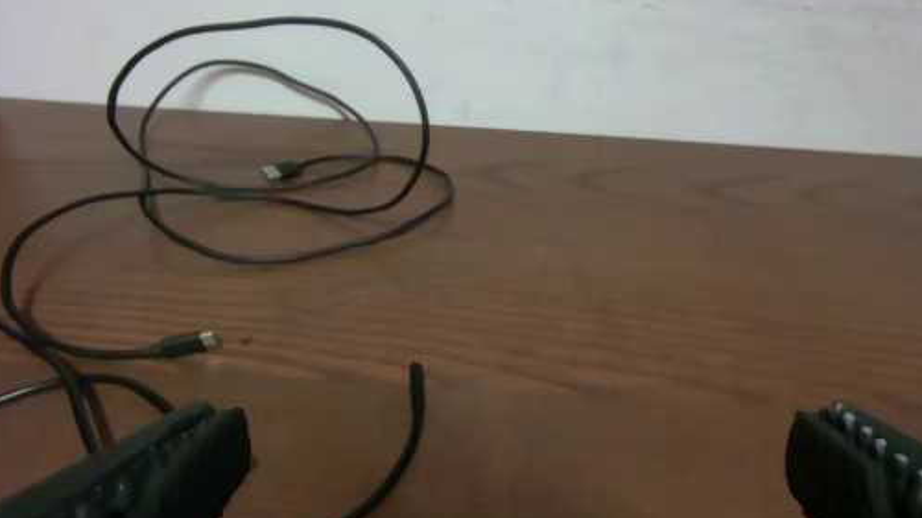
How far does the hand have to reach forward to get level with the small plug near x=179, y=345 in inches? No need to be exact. 7
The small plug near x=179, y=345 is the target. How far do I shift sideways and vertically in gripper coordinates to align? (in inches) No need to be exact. left: 7 / down: 5
